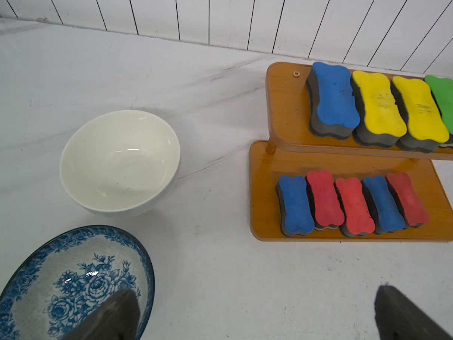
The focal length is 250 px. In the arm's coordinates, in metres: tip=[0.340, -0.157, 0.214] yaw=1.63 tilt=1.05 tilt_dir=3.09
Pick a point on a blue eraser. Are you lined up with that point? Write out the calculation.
Blue eraser: pixel (333, 100)
Where the gripper would land if lowered vertically: (214, 316)
Gap right in the picture ≈ 0.079 m
Gap up in the picture ≈ 0.142 m
Picture right, in the arm's axes = (cos(yaw), sin(yaw)) = (cos(1.63), sin(1.63)) = (-0.059, 0.998)
Picture up, in the arm's axes = (-sin(yaw), cos(yaw)) = (-0.998, -0.059)
Move = gap right · picture right + gap up · picture up = 0.079 · (-0.059, 0.998) + 0.142 · (-0.998, -0.059) = (-0.146, 0.070) m
Goal = tip + move = (0.340, -0.157) + (-0.146, 0.070) = (0.194, -0.087) m
Distance to move = √((-0.146)² + 0.070²) = 0.162 m
Lined up (within 0.02 m)? 0.162 ≥ 0.02, so no
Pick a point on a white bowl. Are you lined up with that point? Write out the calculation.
White bowl: pixel (118, 162)
Where the gripper would land if lowered vertically: (214, 316)
Gap right in the picture ≈ -0.134 m
Gap up in the picture ≈ 0.157 m
Picture right, in the arm's axes = (cos(yaw), sin(yaw)) = (cos(1.63), sin(1.63)) = (-0.059, 0.998)
Picture up, in the arm's axes = (-sin(yaw), cos(yaw)) = (-0.998, -0.059)
Move = gap right · picture right + gap up · picture up = -0.134 · (-0.059, 0.998) + 0.157 · (-0.998, -0.059) = (-0.149, -0.143) m
Goal = tip + move = (0.340, -0.157) + (-0.149, -0.143) = (0.191, -0.300) m
Distance to move = √((-0.149)² + (-0.143)²) = 0.207 m
Lined up (within 0.02 m)? 0.207 ≥ 0.02, so no
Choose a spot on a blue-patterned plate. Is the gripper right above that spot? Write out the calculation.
Blue-patterned plate: pixel (72, 290)
Where the gripper would land if lowered vertically: (214, 316)
Gap right in the picture ≈ -0.139 m
Gap up in the picture ≈ 0.019 m
Picture right, in the arm's axes = (cos(yaw), sin(yaw)) = (cos(1.63), sin(1.63)) = (-0.059, 0.998)
Picture up, in the arm's axes = (-sin(yaw), cos(yaw)) = (-0.998, -0.059)
Move = gap right · picture right + gap up · picture up = -0.139 · (-0.059, 0.998) + 0.019 · (-0.998, -0.059) = (-0.011, -0.140) m
Goal = tip + move = (0.340, -0.157) + (-0.011, -0.140) = (0.329, -0.297) m
Distance to move = √((-0.011)² + (-0.140)²) = 0.140 m
Lined up (within 0.02 m)? 0.140 ≥ 0.02, so no
